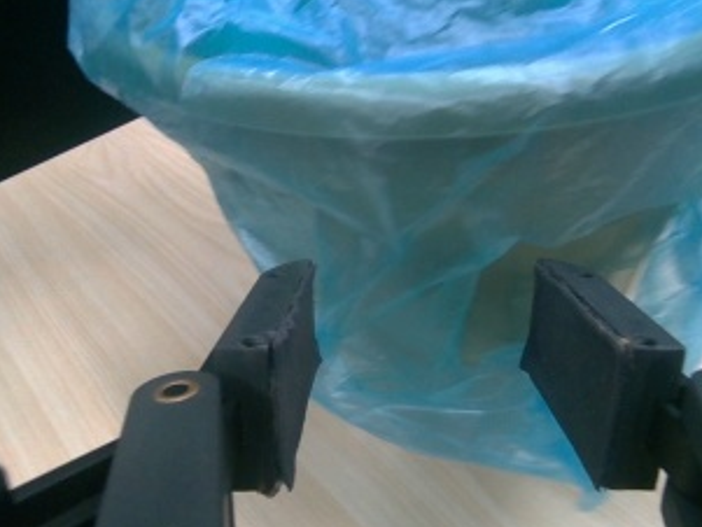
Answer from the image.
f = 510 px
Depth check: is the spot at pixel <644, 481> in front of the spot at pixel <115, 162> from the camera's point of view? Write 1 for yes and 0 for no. 1
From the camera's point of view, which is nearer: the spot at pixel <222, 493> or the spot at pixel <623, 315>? The spot at pixel <222, 493>.
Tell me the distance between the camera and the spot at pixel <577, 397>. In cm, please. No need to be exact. 8 cm.
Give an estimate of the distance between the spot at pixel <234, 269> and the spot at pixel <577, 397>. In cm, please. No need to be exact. 30 cm.
